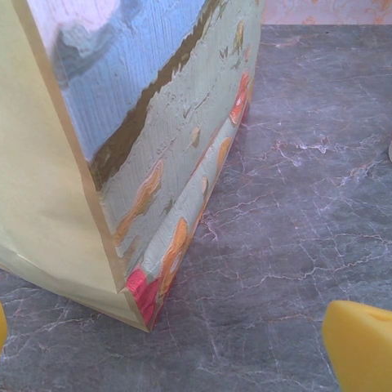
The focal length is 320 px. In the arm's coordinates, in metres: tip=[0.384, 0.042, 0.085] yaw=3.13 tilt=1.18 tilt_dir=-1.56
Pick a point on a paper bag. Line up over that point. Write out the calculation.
Paper bag: at (65, 163)
Spot straight below the gripper: (174, 376)
Error right in the picture ≈ -0.020 m
Error up in the picture ≈ 0.021 m
Picture right, in the arm's axes = (cos(yaw), sin(yaw)) = (cos(3.13), sin(3.13)) = (-1.000, 0.012)
Picture up, in the arm's axes = (-sin(yaw), cos(yaw)) = (-0.012, -1.000)
Move = error right · picture right + error up · picture up = -0.020 · (-1.000, 0.012) + 0.021 · (-0.012, -1.000) = (0.020, -0.021) m
New position = tip + move = (0.384, 0.042) + (0.020, -0.021) = (0.404, 0.021) m
Distance to move = √(0.020² + (-0.021)²) = 0.029 m
Lined up already (within 0.02 m)? 0.029 ≥ 0.02, so no
